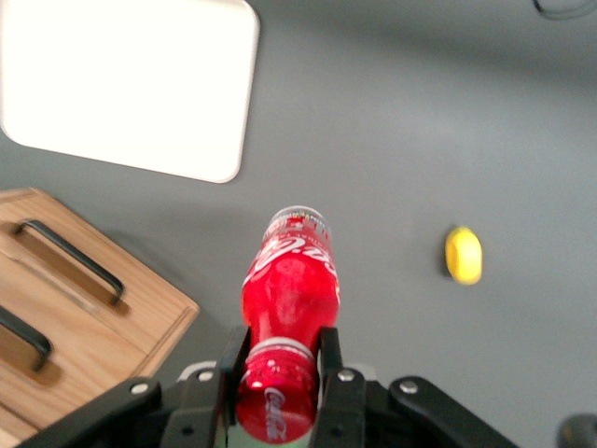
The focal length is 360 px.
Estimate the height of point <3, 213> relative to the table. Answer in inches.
Around 3.8 in

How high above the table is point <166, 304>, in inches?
Around 1.9 in

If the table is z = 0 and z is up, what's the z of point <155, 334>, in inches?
Around 4.6 in

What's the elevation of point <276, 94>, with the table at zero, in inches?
Around 0.0 in

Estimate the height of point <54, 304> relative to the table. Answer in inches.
Around 6.9 in

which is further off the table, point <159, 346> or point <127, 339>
Point <127, 339>

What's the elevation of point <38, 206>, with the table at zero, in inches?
Around 1.5 in

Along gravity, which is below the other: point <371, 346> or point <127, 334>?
Point <371, 346>

